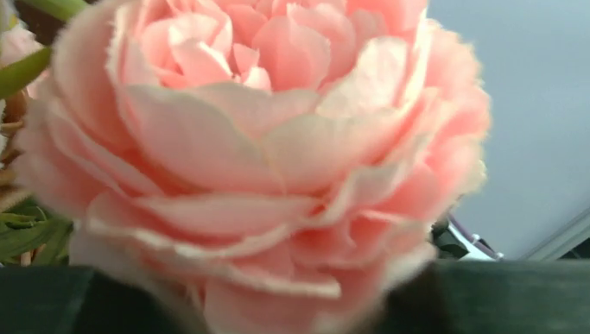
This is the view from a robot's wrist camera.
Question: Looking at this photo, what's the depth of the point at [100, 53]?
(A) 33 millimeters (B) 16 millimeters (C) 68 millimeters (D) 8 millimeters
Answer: C

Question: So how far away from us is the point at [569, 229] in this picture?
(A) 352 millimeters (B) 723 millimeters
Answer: B

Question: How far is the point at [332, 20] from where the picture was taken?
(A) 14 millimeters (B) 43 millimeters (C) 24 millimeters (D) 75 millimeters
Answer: D

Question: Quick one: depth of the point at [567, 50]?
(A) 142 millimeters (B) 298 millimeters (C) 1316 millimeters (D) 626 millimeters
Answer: D

